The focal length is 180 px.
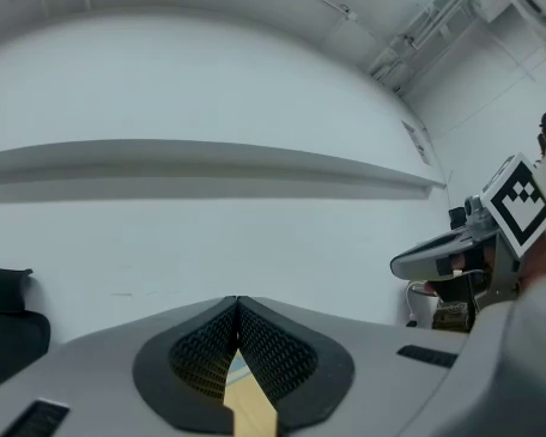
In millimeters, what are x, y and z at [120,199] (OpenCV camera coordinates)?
(-558, -65, 517)

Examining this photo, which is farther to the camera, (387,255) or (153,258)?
(387,255)

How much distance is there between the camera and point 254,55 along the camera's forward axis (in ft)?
2.940

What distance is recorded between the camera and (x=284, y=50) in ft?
3.623

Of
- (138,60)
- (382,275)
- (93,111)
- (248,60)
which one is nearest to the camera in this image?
(93,111)

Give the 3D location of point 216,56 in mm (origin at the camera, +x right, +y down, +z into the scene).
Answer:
(-275, -894, 743)

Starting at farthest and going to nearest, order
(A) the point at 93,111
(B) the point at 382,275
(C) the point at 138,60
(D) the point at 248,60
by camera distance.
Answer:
(B) the point at 382,275
(D) the point at 248,60
(C) the point at 138,60
(A) the point at 93,111

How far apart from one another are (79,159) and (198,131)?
1.615 ft

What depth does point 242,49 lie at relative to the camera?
0.871 meters

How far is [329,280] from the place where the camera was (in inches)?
33.43

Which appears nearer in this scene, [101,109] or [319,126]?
[101,109]

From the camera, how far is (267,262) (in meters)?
0.727

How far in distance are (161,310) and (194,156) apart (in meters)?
0.584

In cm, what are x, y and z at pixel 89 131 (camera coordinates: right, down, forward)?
(-60.5, -29.3, 37.2)

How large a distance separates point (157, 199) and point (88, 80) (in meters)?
0.646

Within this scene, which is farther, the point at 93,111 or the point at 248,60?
the point at 248,60

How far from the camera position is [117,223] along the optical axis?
1.629 ft

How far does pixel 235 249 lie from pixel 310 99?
0.947 metres

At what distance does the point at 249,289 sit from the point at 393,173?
1.298m

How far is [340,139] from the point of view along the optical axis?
952 mm

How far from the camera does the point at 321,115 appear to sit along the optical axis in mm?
948

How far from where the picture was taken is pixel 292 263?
0.779 meters

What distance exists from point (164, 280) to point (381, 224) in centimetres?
128.0
